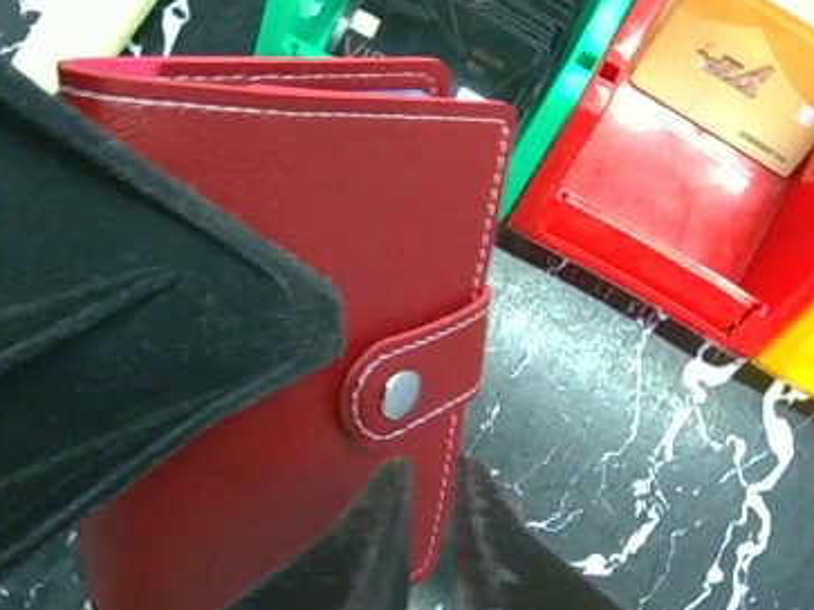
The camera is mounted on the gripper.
To reach the card holder located at (362,234), the hand has to go left.
Along the tool axis, the card holder located at (362,234) sits beyond the tool tip by 2.7 cm.
